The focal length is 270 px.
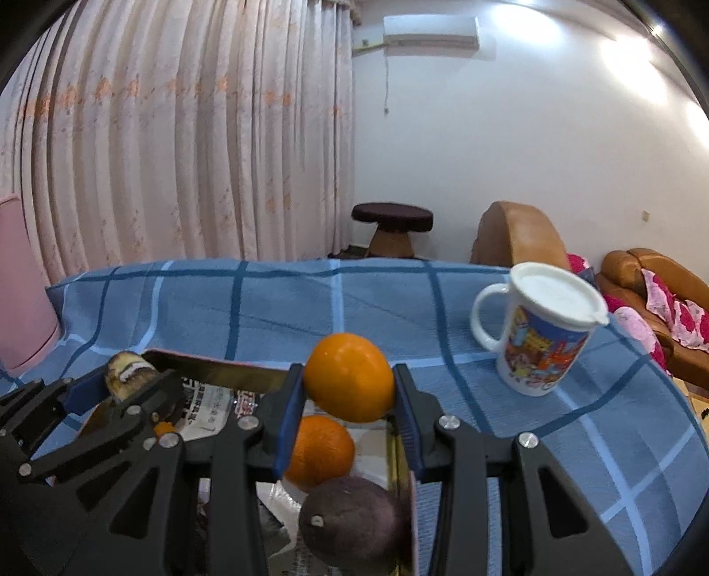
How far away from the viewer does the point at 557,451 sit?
0.14 metres

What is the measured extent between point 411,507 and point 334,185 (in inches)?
90.74

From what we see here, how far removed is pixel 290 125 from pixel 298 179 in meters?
0.40

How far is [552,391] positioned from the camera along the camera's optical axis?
0.644 ft

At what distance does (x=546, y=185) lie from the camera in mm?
1620

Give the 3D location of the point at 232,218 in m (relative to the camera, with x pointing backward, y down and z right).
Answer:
(-1.250, -0.434, -0.579)

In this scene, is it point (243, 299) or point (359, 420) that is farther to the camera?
point (243, 299)

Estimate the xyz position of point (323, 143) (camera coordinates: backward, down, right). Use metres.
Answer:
(-1.821, -1.229, -0.175)

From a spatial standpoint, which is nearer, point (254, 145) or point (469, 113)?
point (254, 145)

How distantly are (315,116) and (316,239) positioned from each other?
38.93 inches

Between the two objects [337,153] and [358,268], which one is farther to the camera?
[337,153]

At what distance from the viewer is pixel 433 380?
223 millimetres

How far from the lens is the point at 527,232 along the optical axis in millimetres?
950

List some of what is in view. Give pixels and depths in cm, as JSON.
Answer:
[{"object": "lidded mug", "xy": [543, 332], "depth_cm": 16.5}, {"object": "smooth orange", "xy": [349, 377], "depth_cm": 9.9}, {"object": "dark purple fruit", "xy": [352, 521], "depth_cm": 8.4}]

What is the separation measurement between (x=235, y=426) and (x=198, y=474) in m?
0.02

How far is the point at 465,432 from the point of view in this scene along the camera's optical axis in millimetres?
68

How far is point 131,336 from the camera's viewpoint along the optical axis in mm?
236

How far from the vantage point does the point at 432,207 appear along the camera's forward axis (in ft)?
7.26
